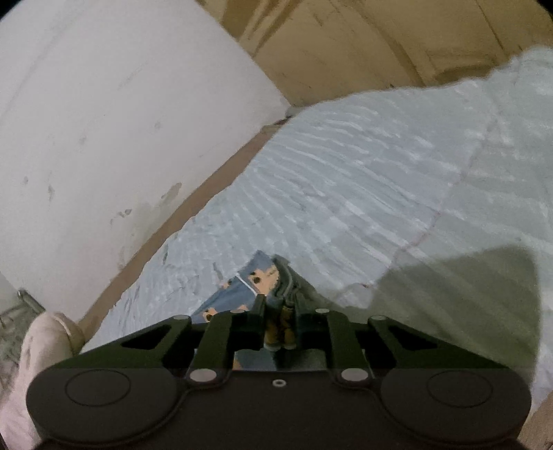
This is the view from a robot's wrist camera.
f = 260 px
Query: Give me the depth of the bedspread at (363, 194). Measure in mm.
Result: 226 millimetres
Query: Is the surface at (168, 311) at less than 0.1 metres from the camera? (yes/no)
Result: no
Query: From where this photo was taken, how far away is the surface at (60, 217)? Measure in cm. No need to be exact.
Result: 118 centimetres
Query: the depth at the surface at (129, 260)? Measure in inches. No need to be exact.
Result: 56 inches
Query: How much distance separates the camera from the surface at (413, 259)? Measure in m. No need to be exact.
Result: 0.15 metres
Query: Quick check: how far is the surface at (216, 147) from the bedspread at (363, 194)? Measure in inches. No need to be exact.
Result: 49 inches
